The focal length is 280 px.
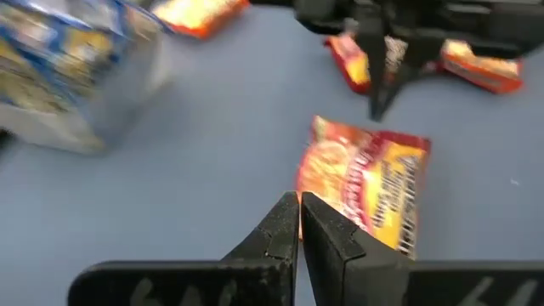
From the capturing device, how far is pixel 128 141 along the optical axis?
31.2 cm

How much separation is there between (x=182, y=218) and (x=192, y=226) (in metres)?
0.01

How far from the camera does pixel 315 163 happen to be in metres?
0.24

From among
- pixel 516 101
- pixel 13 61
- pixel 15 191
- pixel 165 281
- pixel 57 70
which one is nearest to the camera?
pixel 165 281

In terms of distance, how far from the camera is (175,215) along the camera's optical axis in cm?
25.4

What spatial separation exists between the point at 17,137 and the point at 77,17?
0.510 ft

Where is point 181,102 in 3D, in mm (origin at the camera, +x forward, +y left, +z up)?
(354, 120, 69)

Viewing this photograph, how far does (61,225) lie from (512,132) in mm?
486

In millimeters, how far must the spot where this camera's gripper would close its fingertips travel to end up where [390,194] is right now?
133

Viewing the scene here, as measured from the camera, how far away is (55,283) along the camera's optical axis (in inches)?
8.48

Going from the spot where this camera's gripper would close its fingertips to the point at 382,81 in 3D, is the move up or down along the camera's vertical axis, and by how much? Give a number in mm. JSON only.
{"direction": "up", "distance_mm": 84}

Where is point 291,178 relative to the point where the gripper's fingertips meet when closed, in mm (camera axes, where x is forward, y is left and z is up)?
(170, -7, -4)

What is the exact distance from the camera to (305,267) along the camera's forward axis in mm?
222

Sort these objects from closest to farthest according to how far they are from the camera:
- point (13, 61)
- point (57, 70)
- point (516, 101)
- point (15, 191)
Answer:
point (13, 61), point (57, 70), point (15, 191), point (516, 101)

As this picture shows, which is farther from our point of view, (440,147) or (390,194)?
(440,147)

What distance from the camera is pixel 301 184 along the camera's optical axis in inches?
9.39

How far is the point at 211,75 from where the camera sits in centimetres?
39.2

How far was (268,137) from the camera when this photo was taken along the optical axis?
1.035ft

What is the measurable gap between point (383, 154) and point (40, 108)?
1.022 ft

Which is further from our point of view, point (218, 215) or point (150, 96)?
point (150, 96)

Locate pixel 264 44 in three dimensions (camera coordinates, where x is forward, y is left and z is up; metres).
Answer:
(0.442, 0.016, 0.179)

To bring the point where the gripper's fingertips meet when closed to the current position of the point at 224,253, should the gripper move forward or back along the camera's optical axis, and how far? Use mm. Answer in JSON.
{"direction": "forward", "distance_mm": 121}

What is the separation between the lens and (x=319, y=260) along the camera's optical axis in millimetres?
77

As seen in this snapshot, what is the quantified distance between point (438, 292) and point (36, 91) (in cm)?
30.8

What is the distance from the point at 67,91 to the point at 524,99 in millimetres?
523

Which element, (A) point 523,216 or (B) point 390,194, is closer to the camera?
(B) point 390,194

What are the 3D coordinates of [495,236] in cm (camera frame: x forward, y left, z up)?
(24.0, -19.4, -7.1)
